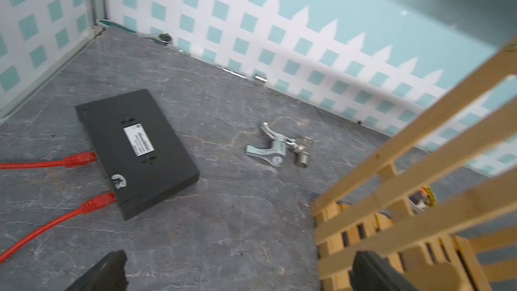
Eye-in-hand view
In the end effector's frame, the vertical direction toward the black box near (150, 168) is down.
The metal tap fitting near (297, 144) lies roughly 33 cm from the fingertips.
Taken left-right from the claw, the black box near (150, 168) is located 11 cm left.
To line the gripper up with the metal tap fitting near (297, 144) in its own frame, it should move 10 cm right and 11 cm down.
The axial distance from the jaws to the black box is 18 cm.
